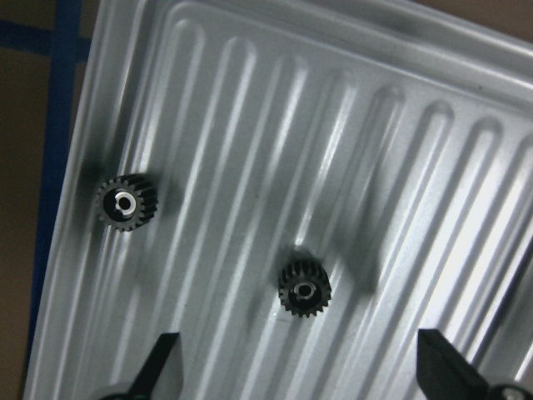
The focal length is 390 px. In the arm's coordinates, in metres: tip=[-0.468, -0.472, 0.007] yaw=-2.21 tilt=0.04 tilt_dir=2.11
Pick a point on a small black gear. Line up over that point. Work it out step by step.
Small black gear: at (127, 199)
Where the gripper would land: (295, 326)
Gap right in the image: about -0.067 m
Gap up in the image: about 0.060 m
Image right, in the arm's axes = (cos(yaw), sin(yaw)) = (cos(-2.21), sin(-2.21)) = (-0.597, -0.803)
Image up, in the arm's axes = (-sin(yaw), cos(yaw)) = (0.803, -0.597)
Move = gap right * image right + gap up * image up = -0.067 * (-0.597, -0.803) + 0.060 * (0.803, -0.597) = (0.088, 0.018) m
Goal = tip + move = (-0.468, -0.472) + (0.088, 0.018) = (-0.380, -0.454) m
Length of the move = sqrt(0.088^2 + 0.018^2) = 0.090 m
Lined up before moving (within 0.02 m)? 0.090 >= 0.02, so no
